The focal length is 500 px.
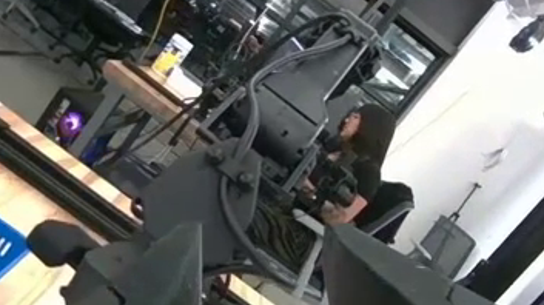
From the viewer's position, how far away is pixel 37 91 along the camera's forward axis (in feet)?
11.648

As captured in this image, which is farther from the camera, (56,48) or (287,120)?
(56,48)

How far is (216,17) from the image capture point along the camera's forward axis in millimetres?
3890

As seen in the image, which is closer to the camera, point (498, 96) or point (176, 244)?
point (176, 244)

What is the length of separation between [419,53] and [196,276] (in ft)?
14.373

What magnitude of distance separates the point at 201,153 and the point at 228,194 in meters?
0.030

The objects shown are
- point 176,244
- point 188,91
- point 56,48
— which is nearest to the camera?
point 176,244

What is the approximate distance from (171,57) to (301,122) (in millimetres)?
2039

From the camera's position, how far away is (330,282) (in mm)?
102

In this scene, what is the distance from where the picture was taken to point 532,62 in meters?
3.854

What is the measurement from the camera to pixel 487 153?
3862 millimetres

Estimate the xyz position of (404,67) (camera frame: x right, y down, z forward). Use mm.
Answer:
(1071, -701, 4239)

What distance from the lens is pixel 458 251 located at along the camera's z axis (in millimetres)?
3684

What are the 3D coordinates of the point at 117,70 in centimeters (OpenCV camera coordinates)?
(-58.7, -31.3, 185.1)

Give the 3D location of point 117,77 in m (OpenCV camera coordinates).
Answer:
(-0.588, -0.284, 1.855)

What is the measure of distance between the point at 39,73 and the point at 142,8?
1.017m

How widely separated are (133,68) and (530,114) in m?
3.035

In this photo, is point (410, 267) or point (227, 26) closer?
point (410, 267)

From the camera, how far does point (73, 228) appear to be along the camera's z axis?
38.3cm

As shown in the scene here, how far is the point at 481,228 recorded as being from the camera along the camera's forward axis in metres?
3.827

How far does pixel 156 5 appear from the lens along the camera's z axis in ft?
12.687

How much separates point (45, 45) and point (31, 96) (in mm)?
1181

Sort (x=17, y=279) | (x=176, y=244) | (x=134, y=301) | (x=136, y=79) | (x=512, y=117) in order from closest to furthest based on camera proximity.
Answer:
(x=134, y=301), (x=176, y=244), (x=17, y=279), (x=136, y=79), (x=512, y=117)
